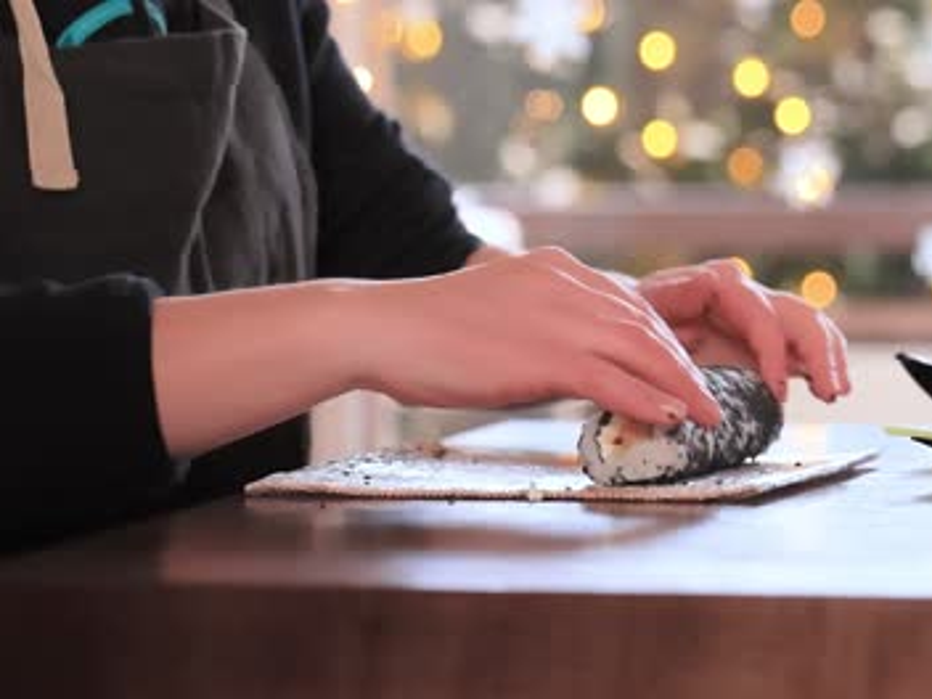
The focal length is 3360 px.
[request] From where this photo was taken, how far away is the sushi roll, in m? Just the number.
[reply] 1.68
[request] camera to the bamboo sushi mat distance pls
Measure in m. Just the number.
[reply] 1.73
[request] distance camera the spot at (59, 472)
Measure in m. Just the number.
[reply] 1.49
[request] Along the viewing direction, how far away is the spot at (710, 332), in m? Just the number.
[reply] 2.00
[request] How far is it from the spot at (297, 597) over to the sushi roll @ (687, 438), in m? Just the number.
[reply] 0.35
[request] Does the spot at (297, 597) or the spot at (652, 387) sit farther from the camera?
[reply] spot at (652, 387)
